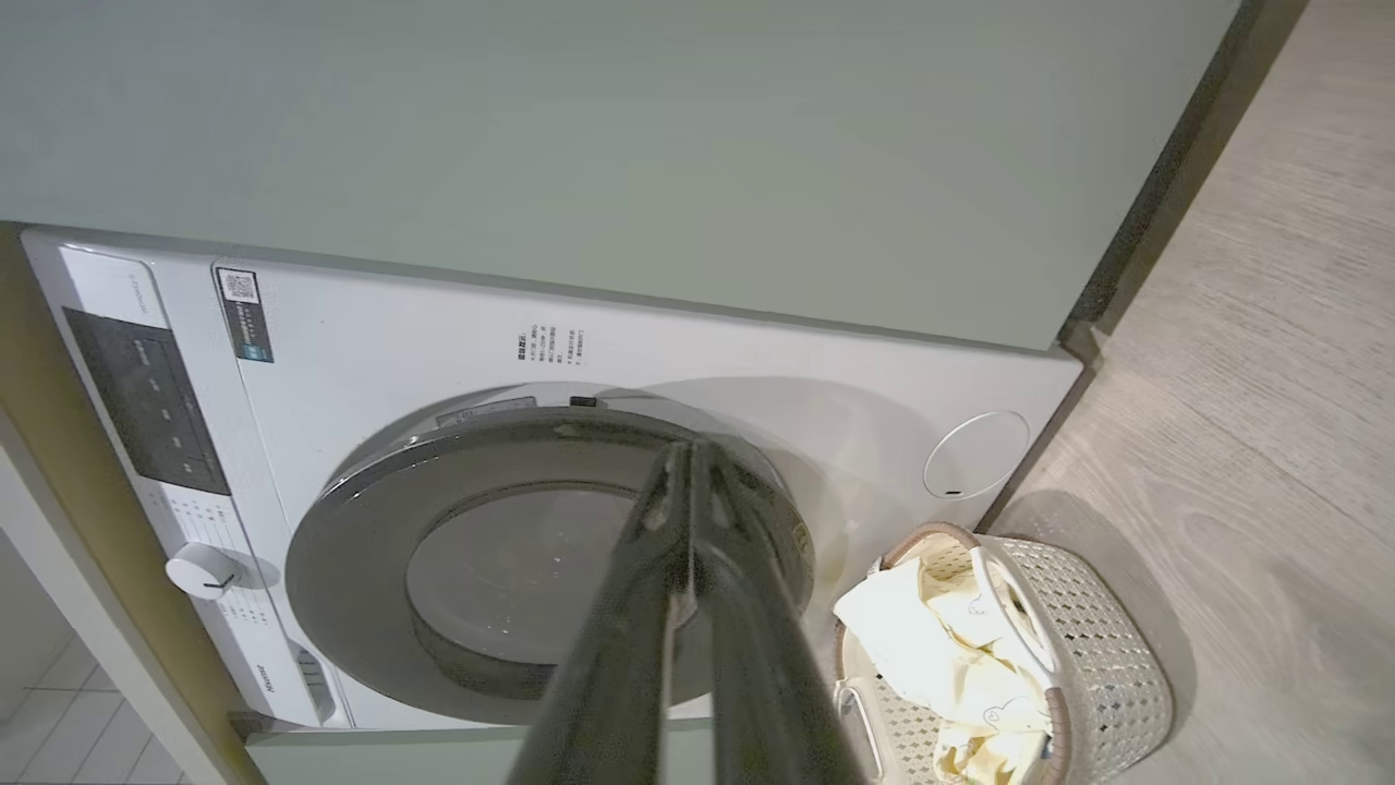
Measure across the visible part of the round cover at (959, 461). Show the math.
Real size ≈ 11.5 cm
Opposite edges: (922, 477), (1028, 434)
Size in pixels = sqrt((1028 - 922)^2 + (477 - 434)^2) = 114 px
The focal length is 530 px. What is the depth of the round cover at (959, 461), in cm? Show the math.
Depth = focal length * real size / size in pixels = 530 * 11.5 / 114 = 53.5 cm
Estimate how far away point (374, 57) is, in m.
0.286
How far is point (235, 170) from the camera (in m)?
0.301
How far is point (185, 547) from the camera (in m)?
0.439
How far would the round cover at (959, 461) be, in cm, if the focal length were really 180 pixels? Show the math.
Depth = focal length * real size / size in pixels = 180 * 11.5 / 114 = 18.2 cm
